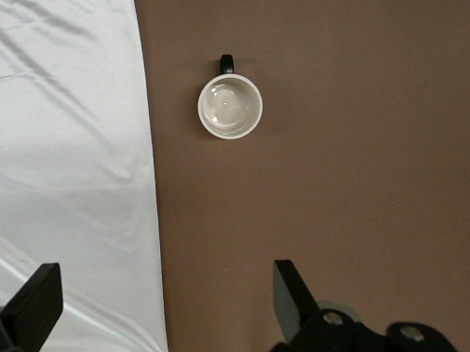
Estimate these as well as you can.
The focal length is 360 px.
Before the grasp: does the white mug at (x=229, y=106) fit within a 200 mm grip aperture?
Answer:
yes
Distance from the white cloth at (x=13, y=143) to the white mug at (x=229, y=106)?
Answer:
About 360 mm apart.
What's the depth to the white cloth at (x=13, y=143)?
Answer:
Looks like 593 mm.
